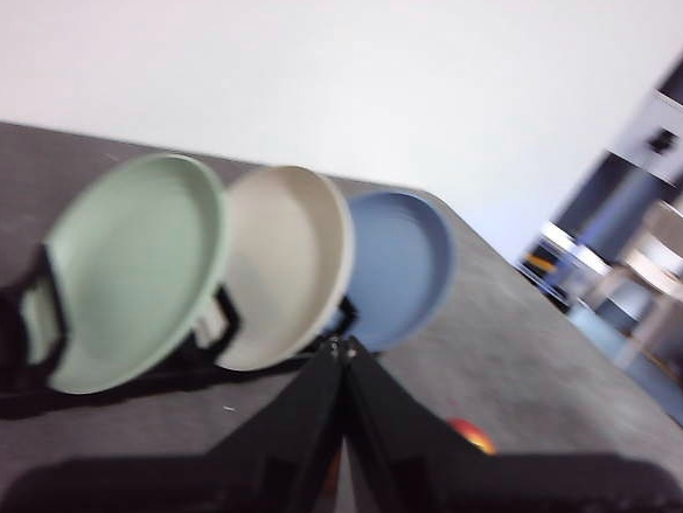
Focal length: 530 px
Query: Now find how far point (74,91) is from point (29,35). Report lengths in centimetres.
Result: My estimate is 8.5 cm.
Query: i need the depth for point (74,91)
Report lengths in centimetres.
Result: About 69.7 cm from the camera.
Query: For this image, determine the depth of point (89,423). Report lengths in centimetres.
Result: That's 41.2 cm.
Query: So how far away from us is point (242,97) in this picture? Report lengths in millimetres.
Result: About 837 mm from the camera.
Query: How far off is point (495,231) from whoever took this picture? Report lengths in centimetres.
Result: 153.8 cm or so.
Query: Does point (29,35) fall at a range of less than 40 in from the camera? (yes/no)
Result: Yes.
